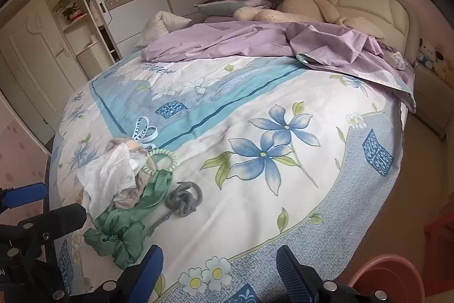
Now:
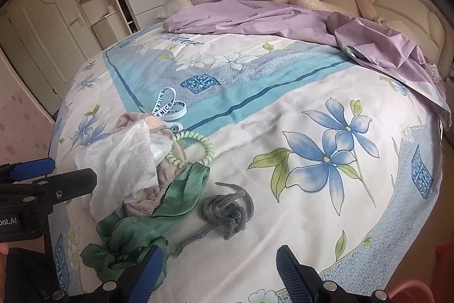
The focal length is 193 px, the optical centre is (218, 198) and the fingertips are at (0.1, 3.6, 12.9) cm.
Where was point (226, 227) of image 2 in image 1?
[179, 208]
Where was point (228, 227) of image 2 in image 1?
[180, 207]
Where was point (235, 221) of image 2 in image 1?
[185, 202]
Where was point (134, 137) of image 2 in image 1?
[118, 155]
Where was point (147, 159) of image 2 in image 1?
[126, 168]
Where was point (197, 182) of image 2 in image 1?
[162, 182]
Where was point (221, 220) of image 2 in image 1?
[177, 204]
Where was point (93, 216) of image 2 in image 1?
[91, 215]
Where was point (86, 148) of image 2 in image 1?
[84, 166]
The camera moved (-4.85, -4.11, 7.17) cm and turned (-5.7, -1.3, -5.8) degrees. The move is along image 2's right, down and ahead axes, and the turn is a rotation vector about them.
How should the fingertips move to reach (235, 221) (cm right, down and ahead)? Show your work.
Same point in image 1: (185, 202)
Lens distortion: small
With the camera's turn undone = (185, 202) rotated by (5.7, 1.3, 5.8) degrees = (190, 180)
Shift in x = 190 - 235 = -45 px
Pixels from centre = 190 - 218 = -28 px
Depth = (focal length * move right - pixels from centre * move ahead) / shift = (193 * (-4.85) - (-28) * 7.17) / (-45) = (-936.05 - (-200.76)) / (-45) = -735.29 / (-45) = 16.3 cm
Right of the camera = (x - centre x) * depth / focal length = (235 - 218) * 16.3 / 193 = 1.4 cm
Down from the camera = (y - centre y) * depth / focal length = (221 - 198) * 16.3 / 193 = 1.9 cm
Offset = (right, down, depth) - fingertips = (1.4, 1.9, 16.3) - (0.1, 3.6, 12.9) = (1.3, -1.7, 3.4) cm
Between the fingers? no
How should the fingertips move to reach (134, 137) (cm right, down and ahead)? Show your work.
Same point in image 1: (118, 155)
Lens distortion: too large to triangulate
Depth by eye: about 17.8 cm
Right of the camera: about -8.6 cm
Down from the camera: about -6.2 cm
Offset = (right, down, depth) - fingertips = (-8.6, -6.2, 17.8) - (0.1, 3.6, 12.9) = (-8.7, -9.8, 4.9) cm
Between the fingers? no
